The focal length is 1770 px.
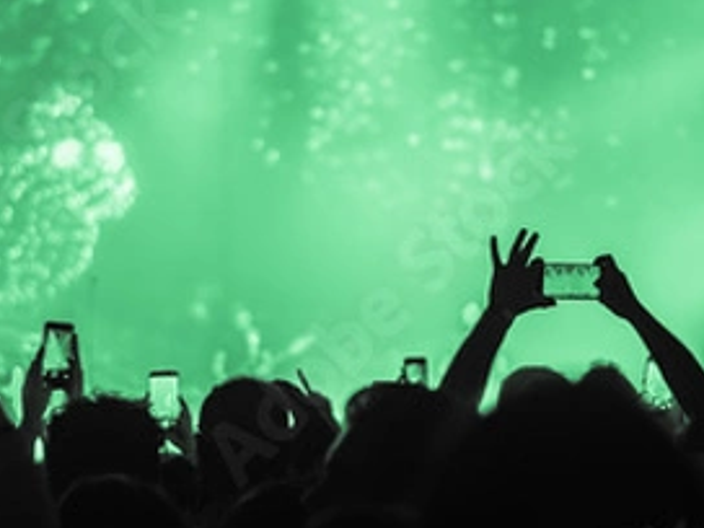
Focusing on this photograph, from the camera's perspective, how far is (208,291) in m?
16.9

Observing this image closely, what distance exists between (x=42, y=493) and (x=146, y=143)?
14.5 meters

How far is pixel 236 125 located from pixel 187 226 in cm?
107

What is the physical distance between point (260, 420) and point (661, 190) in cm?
1314

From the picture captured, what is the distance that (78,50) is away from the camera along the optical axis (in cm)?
1641

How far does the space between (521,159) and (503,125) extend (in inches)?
14.4

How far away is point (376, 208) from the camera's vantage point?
16.9m

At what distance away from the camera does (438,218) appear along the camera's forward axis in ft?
54.5

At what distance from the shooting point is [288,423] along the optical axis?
13.1ft

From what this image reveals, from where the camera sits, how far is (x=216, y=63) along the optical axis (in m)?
16.8

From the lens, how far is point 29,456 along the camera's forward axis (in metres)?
2.42

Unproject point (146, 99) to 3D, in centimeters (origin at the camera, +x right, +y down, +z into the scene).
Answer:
(-192, -153, 1668)

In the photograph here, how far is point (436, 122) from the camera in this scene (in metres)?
16.7

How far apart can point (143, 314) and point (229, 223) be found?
1.20m

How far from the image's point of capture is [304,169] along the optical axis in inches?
667

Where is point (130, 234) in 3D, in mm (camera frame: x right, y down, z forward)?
(-2064, -276, 16674)

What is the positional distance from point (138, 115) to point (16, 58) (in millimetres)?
1211

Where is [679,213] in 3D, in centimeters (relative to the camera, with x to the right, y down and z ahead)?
(308, -48, 1658)
